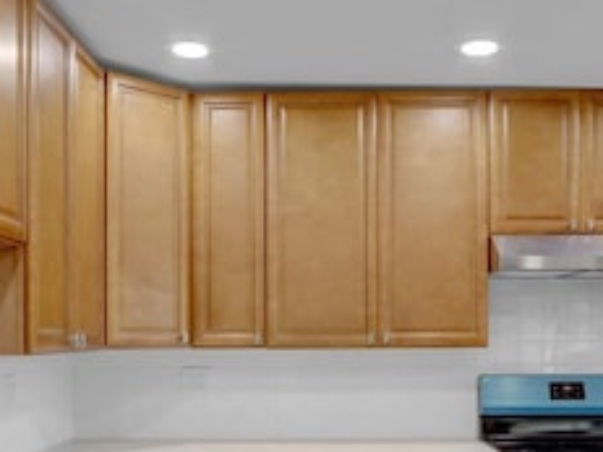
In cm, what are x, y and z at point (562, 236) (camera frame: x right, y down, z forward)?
(111, 5, 335)

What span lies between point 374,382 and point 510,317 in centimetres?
69

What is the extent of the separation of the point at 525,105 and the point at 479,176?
0.37 m

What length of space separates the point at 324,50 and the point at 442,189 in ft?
2.61

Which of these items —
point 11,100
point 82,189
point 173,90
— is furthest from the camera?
point 173,90

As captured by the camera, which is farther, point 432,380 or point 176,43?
point 432,380

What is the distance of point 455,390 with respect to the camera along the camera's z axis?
3.59 meters

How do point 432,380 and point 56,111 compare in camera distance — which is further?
point 432,380

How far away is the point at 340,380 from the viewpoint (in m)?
3.62

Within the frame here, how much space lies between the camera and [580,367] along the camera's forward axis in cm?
357

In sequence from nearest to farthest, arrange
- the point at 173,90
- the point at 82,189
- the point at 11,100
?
the point at 11,100 → the point at 82,189 → the point at 173,90

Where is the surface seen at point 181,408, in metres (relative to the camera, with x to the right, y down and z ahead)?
(-0.55, 0.85, 3.62)

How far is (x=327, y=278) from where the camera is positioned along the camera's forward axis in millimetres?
3385

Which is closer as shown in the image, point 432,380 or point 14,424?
point 14,424

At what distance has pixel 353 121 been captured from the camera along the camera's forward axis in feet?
11.4

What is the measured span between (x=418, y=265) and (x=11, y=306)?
1.70 m

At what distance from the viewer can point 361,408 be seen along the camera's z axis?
142 inches

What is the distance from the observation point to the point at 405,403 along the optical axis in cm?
359

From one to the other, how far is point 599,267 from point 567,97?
0.76 m

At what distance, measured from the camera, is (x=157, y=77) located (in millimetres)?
3437

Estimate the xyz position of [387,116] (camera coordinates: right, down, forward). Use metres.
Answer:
(0.37, -0.46, 3.48)

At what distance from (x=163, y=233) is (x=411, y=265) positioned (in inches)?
41.2

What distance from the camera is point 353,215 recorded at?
11.2ft
